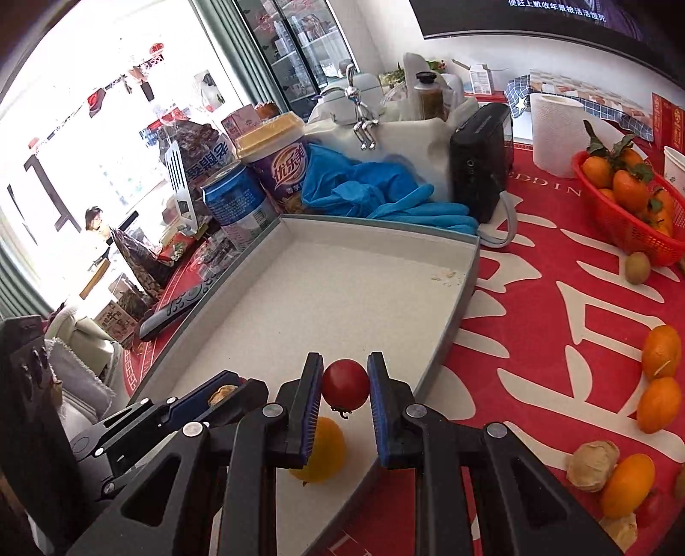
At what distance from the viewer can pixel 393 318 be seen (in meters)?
0.183

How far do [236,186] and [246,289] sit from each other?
0.355 feet

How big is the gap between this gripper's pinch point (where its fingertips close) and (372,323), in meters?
0.062

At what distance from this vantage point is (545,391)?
114 mm

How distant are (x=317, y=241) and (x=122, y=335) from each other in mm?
507

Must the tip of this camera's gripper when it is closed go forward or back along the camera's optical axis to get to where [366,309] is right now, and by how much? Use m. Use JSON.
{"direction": "forward", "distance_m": 0.067}

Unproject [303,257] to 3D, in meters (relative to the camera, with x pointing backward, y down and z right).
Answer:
(-0.268, -0.036, -0.043)

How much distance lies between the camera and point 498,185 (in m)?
0.162

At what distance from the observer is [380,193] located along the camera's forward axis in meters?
0.238

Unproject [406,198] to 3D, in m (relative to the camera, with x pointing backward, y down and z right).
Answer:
(-0.209, -0.080, 0.052)

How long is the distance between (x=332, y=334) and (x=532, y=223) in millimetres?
211

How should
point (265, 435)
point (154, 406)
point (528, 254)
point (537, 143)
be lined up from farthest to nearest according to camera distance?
point (537, 143) > point (528, 254) > point (154, 406) > point (265, 435)

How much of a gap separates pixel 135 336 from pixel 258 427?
19.47 inches

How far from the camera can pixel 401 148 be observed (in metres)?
0.208

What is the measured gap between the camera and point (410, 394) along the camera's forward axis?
0.091 meters

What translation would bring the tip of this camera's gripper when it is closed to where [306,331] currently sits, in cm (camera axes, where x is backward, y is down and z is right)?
(-7.3, -0.6, -3.1)

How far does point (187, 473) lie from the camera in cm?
4.8

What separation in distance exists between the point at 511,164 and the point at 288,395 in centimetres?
34.3

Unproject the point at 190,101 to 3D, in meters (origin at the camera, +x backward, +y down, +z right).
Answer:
(-2.314, -2.483, -2.003)

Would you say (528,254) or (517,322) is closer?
(517,322)

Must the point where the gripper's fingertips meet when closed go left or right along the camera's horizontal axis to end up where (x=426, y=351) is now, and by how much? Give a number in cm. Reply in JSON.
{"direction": "right", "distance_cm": 5.0}

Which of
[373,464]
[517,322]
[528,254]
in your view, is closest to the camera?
[373,464]

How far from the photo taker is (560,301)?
0.471 ft

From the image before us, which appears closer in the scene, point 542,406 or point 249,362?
point 542,406

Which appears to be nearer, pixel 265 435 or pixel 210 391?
pixel 265 435

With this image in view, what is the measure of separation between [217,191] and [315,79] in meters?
2.120

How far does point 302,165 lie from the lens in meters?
0.264
